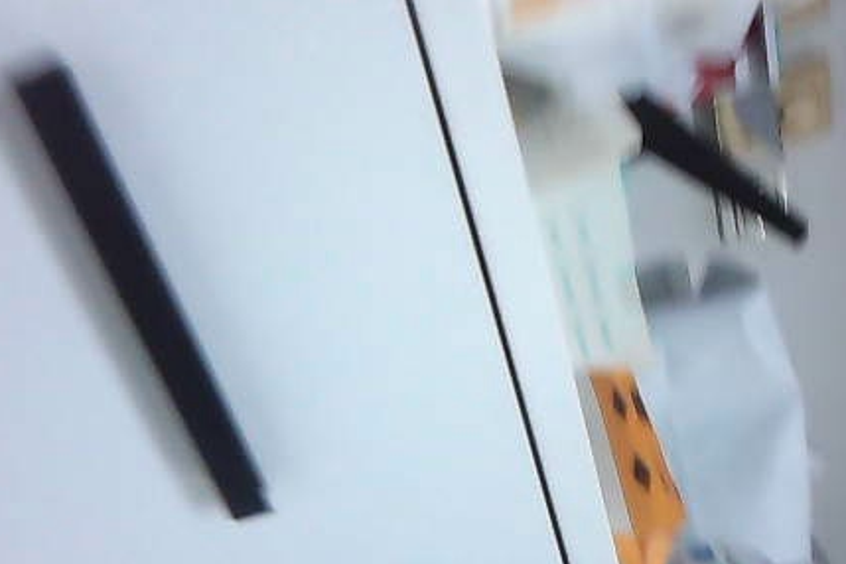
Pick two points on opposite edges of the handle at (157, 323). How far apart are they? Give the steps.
Physical size ~ 14.6 cm
Endpoints: (39, 74), (249, 515)
Apparent size = sqrt((249 - 39)**2 + (515 - 74)**2) = 488 px
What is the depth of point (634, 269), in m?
0.378
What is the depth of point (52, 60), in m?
0.235
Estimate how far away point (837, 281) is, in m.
1.142
